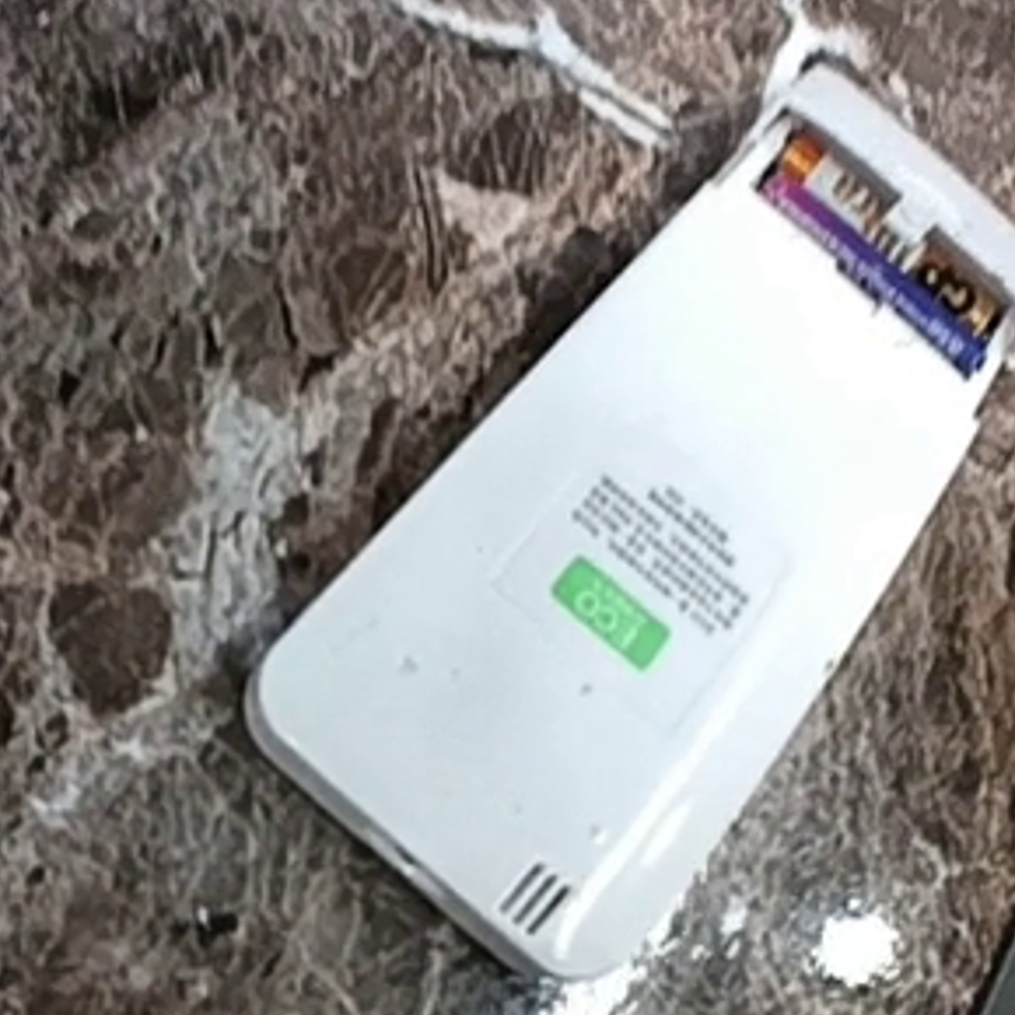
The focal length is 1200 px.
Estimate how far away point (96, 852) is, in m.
0.140
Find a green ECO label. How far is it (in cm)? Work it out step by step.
Position in the image: (586, 586)
Opposite edges: (565, 574), (658, 654)
Span in the image = √((658 − 565)² + (654 − 574)²) = 123 px
Real span ≈ 1.5 cm
Distance from the camera = focal length × real span ÷ span in the image = 1200 × 1.5 ÷ 123 = 14.6 cm
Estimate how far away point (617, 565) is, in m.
0.141
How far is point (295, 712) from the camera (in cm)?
13.1
